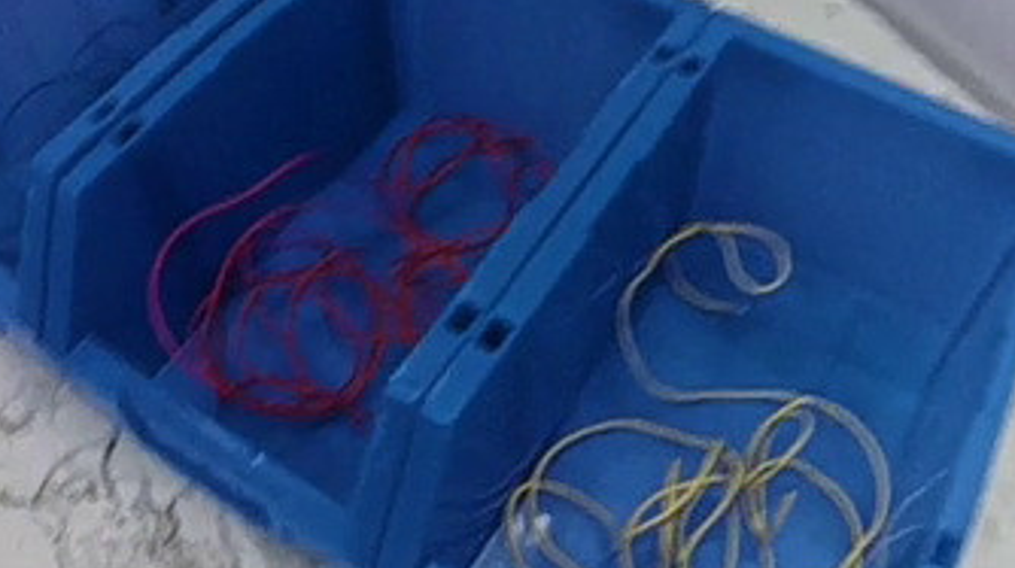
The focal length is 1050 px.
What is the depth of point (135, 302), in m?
0.364
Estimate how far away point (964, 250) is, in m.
0.407
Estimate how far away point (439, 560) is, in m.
0.312
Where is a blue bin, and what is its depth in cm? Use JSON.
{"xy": [916, 214], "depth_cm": 40.9}
